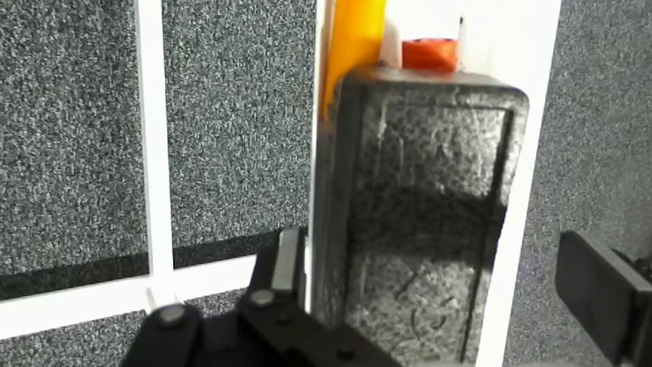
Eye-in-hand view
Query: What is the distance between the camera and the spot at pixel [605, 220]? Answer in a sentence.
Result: Seen from the camera, the spot at pixel [605, 220] lies at a depth of 1.742 m.
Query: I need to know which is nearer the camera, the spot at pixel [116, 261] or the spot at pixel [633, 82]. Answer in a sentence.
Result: Weighing the spot at pixel [116, 261] against the spot at pixel [633, 82] for camera distance, the nearer is the spot at pixel [116, 261].
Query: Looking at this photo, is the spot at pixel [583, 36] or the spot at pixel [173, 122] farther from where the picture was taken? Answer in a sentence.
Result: Of the spot at pixel [583, 36] and the spot at pixel [173, 122], the one farther from the camera is the spot at pixel [583, 36].
